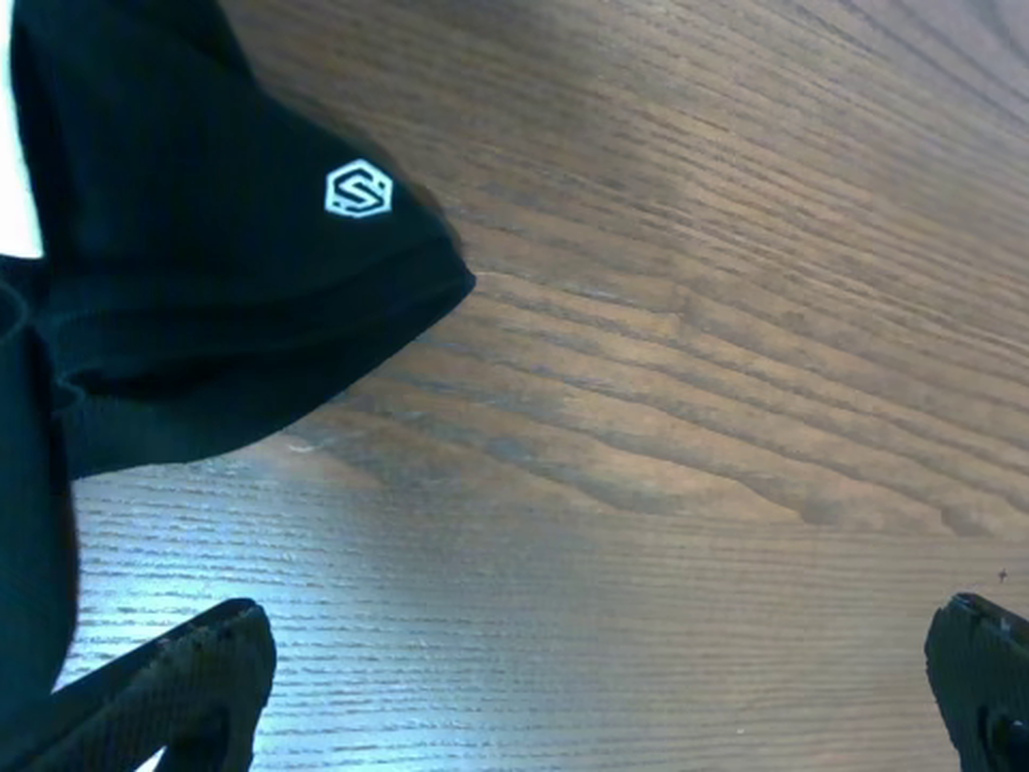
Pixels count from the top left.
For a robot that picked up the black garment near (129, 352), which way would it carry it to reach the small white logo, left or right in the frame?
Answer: right
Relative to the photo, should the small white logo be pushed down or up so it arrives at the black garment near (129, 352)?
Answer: down
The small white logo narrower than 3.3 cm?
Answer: Yes.
